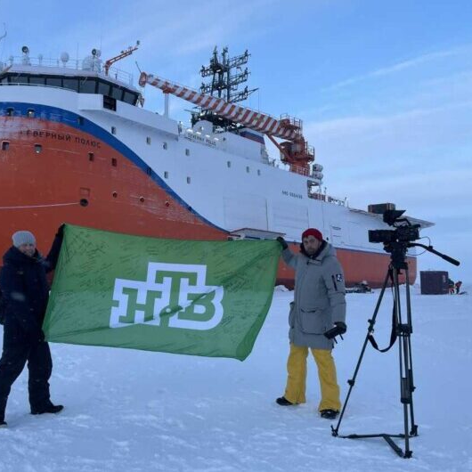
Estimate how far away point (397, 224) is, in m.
3.445
